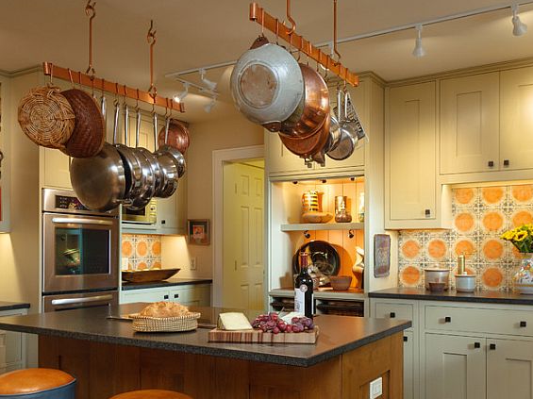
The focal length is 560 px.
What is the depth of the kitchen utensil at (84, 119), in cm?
247.5
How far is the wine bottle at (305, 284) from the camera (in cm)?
248.2
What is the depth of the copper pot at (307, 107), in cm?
220.7
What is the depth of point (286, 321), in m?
2.13
